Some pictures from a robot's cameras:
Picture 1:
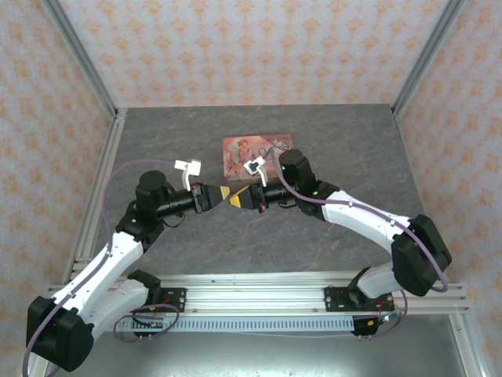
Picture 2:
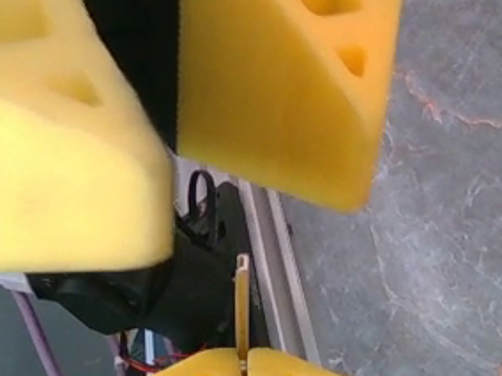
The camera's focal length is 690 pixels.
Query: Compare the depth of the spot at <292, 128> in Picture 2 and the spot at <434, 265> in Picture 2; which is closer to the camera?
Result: The spot at <292, 128> in Picture 2.
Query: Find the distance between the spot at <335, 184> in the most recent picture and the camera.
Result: ~9.6 centimeters.
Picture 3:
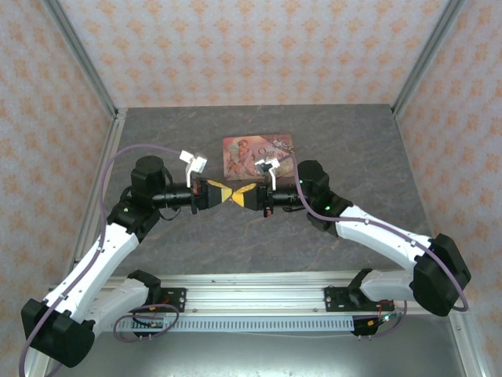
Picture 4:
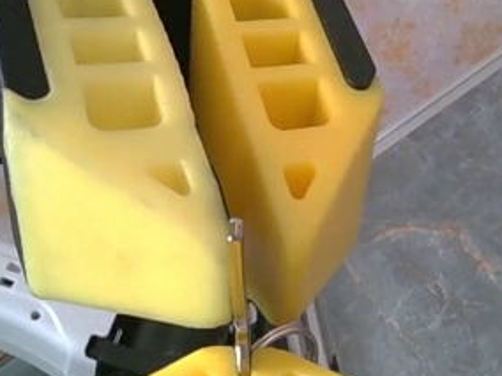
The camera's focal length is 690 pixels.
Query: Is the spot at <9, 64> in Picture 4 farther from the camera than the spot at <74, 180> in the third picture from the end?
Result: Yes.
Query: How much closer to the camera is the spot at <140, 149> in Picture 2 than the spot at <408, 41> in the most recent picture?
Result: 60.6 centimeters.
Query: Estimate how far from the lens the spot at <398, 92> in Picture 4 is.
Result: ~70.7 centimeters.
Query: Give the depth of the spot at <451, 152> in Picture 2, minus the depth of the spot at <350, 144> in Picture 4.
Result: 29.0 centimeters.
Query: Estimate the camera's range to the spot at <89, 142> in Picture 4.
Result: ~9.3 centimeters.
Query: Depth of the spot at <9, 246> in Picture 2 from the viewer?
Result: ~7.9 centimeters.
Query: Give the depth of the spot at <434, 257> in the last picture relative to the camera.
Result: ~49.7 centimeters.
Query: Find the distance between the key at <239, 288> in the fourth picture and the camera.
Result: ~9.2 centimeters.
